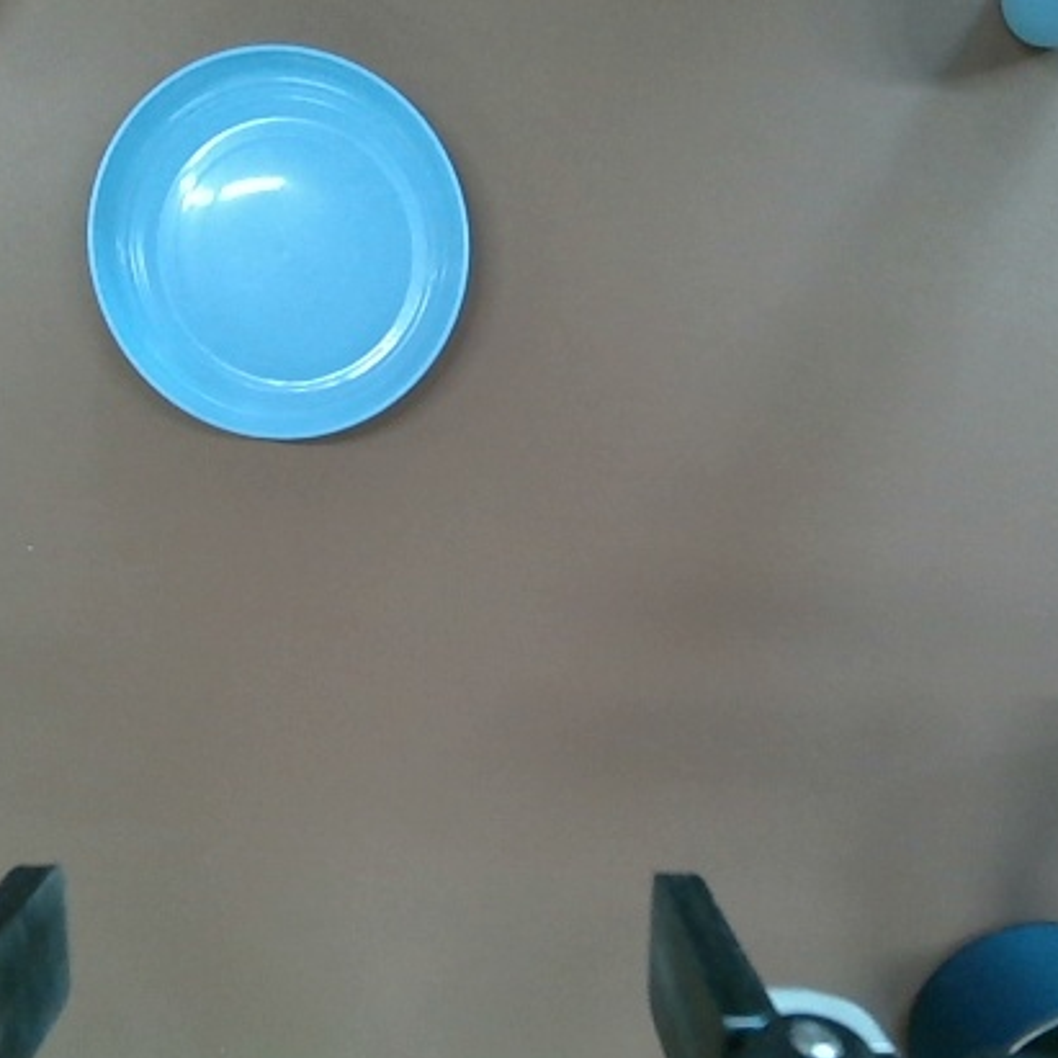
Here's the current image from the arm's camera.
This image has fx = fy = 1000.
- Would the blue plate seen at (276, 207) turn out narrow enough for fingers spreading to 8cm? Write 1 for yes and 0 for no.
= 0
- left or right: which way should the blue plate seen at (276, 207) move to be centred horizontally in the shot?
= right
